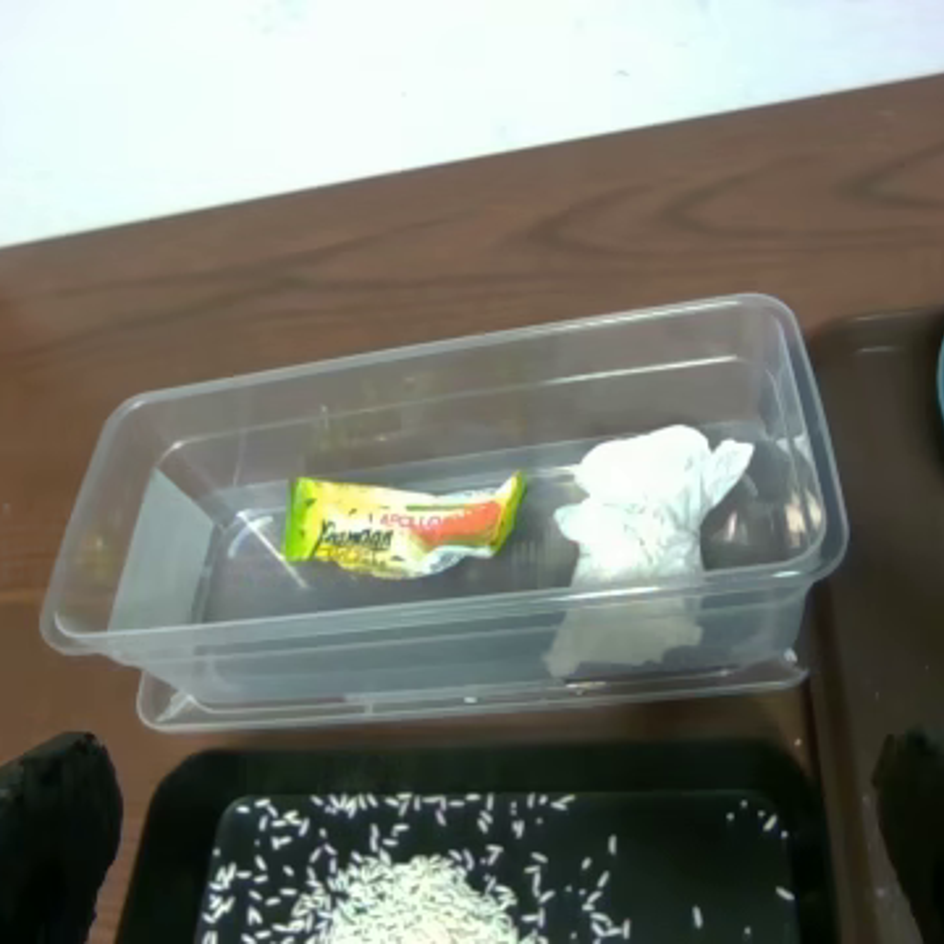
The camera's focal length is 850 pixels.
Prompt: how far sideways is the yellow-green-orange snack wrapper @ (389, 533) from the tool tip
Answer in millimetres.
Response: Roughly 50 mm left.

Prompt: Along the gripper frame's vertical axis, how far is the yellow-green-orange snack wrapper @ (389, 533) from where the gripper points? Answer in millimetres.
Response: You'd move 142 mm down.

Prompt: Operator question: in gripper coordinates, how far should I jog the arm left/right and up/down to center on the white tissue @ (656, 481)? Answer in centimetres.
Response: The gripper should go 7.7 cm right and 10.4 cm down.

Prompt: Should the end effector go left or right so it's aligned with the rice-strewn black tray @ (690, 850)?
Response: Right!

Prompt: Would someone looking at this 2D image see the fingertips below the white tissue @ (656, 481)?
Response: Yes.

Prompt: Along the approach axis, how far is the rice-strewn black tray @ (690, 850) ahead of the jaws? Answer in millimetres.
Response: Roughly 163 mm ahead of the tips.

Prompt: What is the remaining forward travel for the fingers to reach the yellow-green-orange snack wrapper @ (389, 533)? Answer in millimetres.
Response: 298 mm along the approach axis.

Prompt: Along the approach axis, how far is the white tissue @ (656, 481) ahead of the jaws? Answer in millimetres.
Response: 282 mm along the approach axis.

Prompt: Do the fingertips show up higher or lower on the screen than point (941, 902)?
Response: The fingertips are higher in the frame.

